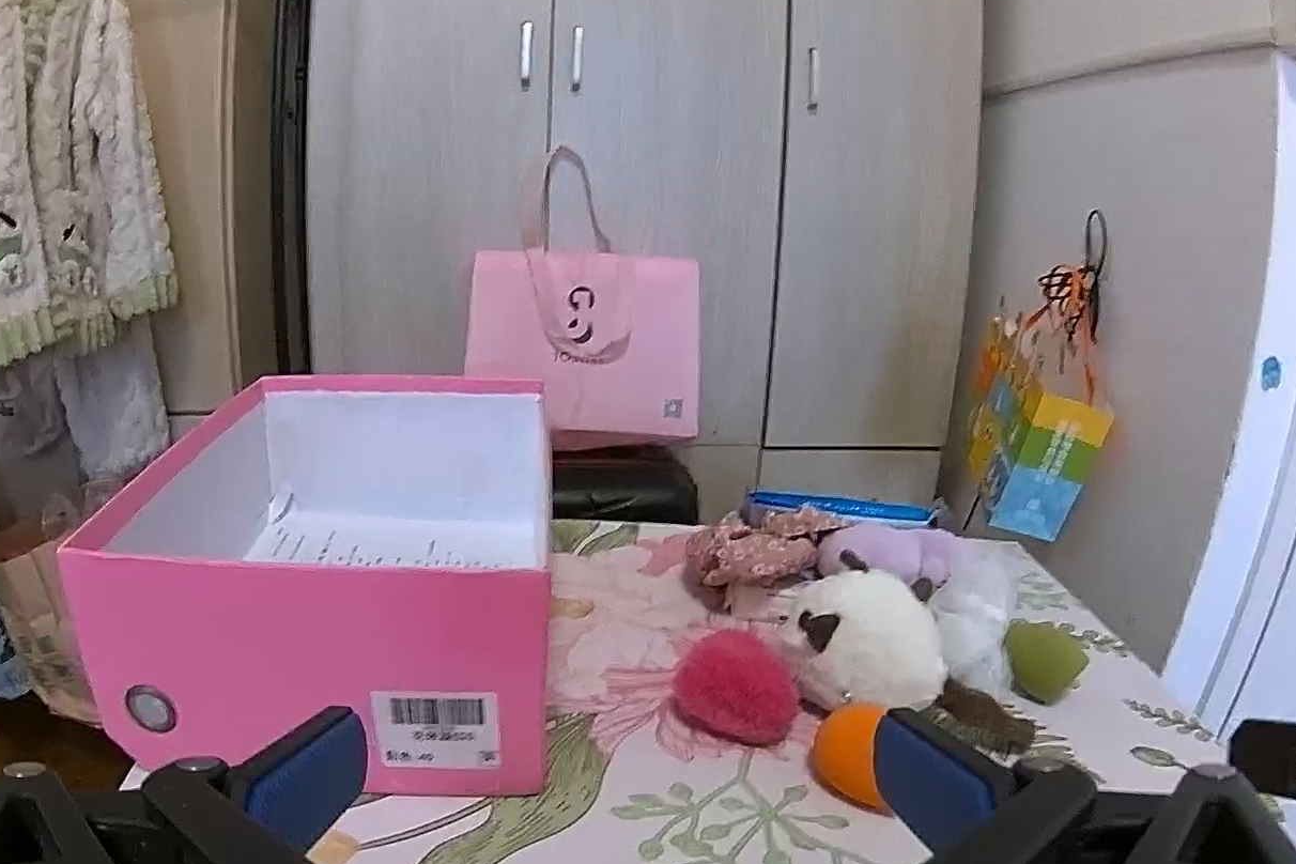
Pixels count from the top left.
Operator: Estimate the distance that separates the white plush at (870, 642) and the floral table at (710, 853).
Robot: 128 millimeters
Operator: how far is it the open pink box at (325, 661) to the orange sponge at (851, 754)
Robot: 219 millimeters
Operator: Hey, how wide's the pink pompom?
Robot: 62 millimeters
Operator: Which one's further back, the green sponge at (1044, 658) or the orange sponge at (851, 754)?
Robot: The green sponge
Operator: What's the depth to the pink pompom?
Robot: 354 millimeters
